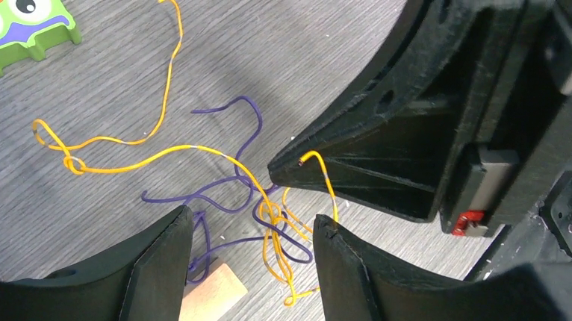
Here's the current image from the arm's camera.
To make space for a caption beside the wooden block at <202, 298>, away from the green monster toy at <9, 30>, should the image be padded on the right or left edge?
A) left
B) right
B
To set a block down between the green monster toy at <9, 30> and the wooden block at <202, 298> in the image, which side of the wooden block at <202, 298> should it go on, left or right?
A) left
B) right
A
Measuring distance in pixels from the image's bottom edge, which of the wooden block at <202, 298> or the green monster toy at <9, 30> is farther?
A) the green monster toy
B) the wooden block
A
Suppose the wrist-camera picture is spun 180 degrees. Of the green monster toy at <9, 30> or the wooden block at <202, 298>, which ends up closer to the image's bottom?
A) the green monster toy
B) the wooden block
A
